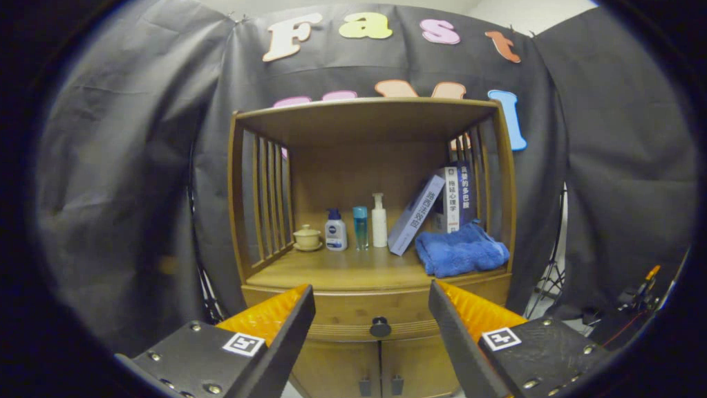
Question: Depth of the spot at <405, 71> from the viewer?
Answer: around 746 mm

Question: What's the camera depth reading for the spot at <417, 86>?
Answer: around 747 mm

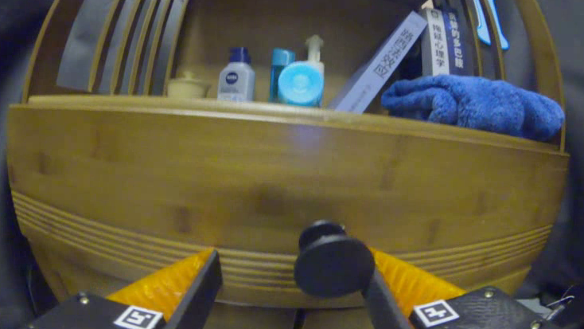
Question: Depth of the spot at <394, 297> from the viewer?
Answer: around 90 mm

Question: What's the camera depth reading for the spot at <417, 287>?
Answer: around 93 mm

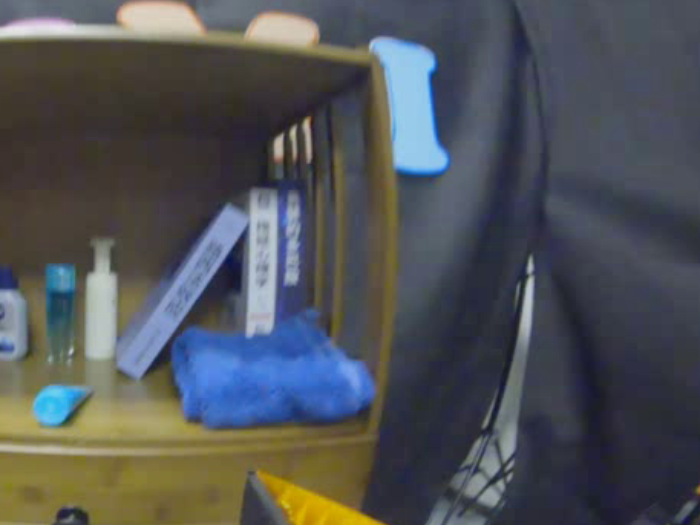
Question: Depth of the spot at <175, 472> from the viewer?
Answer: around 357 mm

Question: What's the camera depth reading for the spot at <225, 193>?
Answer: around 828 mm

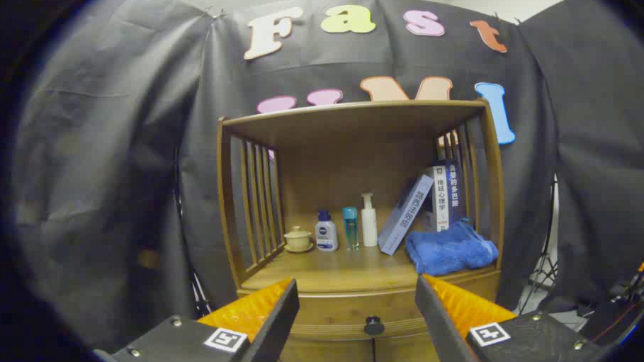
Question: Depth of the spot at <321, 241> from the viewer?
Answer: around 669 mm

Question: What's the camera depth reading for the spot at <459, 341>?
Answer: around 54 mm

